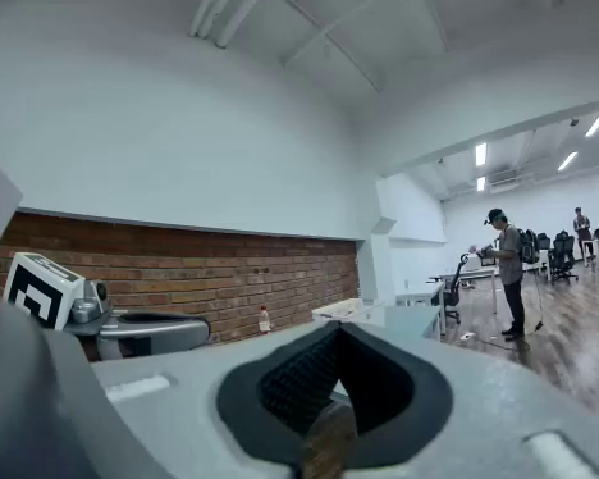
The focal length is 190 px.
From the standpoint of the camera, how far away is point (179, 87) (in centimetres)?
87.1

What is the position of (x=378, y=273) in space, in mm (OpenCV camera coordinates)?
(788, 355, 1843)

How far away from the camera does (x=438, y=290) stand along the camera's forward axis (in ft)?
6.553

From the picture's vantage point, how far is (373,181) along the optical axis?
184.2 cm

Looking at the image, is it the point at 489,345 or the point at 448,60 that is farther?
the point at 489,345

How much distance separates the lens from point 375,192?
1.812 metres

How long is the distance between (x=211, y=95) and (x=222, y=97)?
68 millimetres

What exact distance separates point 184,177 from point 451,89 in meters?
2.338

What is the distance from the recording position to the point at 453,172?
11.142 feet

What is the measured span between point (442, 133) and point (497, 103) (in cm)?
61.5

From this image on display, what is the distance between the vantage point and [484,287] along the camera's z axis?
3.524m

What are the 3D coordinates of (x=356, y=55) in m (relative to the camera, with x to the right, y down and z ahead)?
(0.500, -1.898, 1.452)

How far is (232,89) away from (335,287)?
5.724ft

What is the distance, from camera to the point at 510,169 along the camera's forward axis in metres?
2.908

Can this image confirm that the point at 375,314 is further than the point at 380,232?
No

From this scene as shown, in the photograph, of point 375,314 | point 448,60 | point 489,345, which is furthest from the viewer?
point 489,345

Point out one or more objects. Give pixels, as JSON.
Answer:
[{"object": "basket", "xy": [346, 311]}]

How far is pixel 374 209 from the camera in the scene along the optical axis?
1816mm
